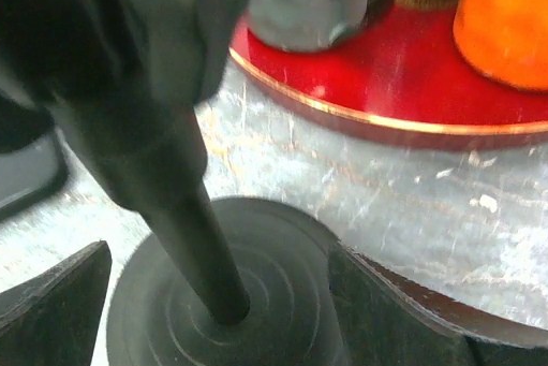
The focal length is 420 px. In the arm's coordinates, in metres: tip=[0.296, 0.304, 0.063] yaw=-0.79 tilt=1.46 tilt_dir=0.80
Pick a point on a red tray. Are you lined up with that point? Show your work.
Red tray: pixel (399, 85)
Where the gripper would land if lowered vertically: (237, 300)
Error right in the image ≈ 0.095 m
Error up in the image ≈ 0.111 m
Image right, in the arm's axes = (cos(yaw), sin(yaw)) = (cos(-0.79), sin(-0.79)) = (0.704, -0.710)
Image up, in the arm's axes = (-sin(yaw), cos(yaw)) = (0.710, 0.704)
Move = error right × image right + error up × image up = 0.095 × (0.704, -0.710) + 0.111 × (0.710, 0.704) = (0.146, 0.011) m
Target = tip + move = (0.296, 0.304) + (0.146, 0.011) = (0.442, 0.315) m
Length of the move = √(0.146² + 0.011²) = 0.146 m
Lined up (within 0.02 m)? 0.146 ≥ 0.02, so no
